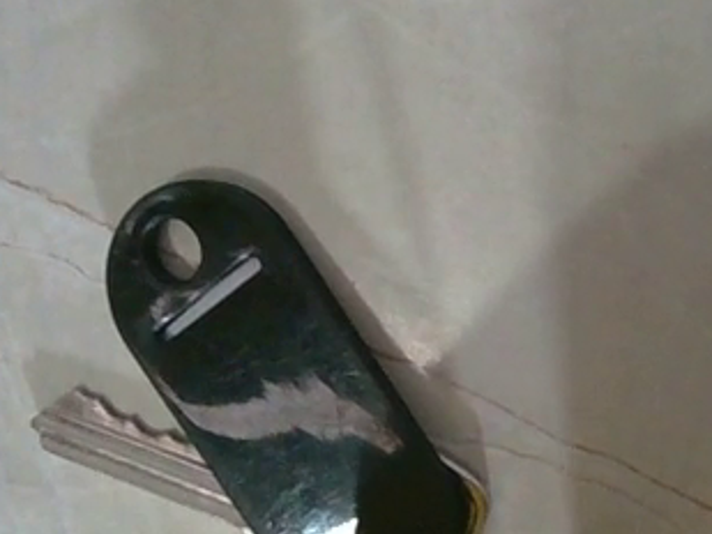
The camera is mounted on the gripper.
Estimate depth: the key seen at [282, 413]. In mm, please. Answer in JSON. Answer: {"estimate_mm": 90}
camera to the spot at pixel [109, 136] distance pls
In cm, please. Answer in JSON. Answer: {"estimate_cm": 9.6}
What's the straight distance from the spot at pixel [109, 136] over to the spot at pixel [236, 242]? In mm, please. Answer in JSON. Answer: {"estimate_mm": 18}
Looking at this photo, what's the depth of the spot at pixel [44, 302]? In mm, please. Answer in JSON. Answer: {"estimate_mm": 104}
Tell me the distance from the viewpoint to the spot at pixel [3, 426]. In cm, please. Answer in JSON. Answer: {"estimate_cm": 11.0}
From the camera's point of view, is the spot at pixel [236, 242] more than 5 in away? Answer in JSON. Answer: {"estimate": false}
